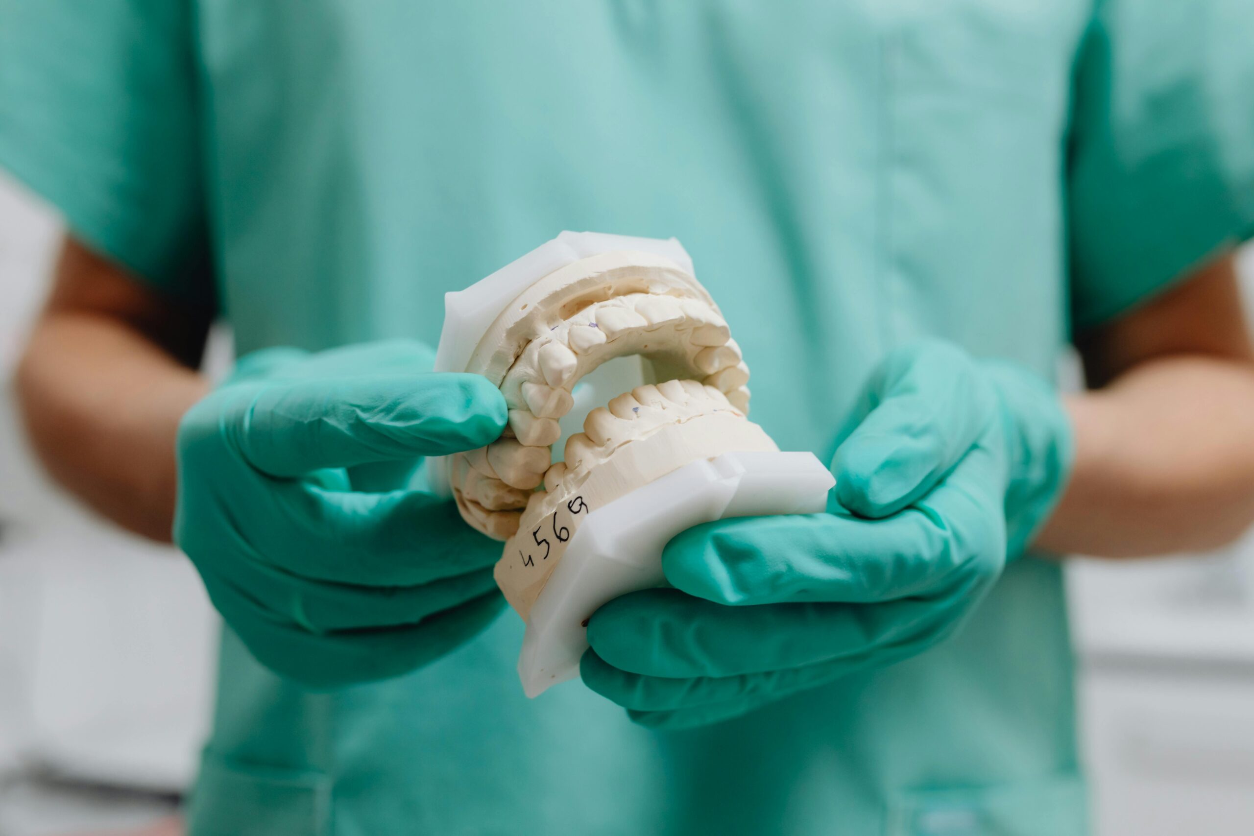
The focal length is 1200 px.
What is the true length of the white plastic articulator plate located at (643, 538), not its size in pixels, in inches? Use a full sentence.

The maximum extent of the white plastic articulator plate located at (643, 538) is roughly 3.2 inches.

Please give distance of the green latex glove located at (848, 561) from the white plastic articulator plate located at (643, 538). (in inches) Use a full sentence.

The real-world distance between the green latex glove located at (848, 561) and the white plastic articulator plate located at (643, 538) is approximately 2.0 inches.

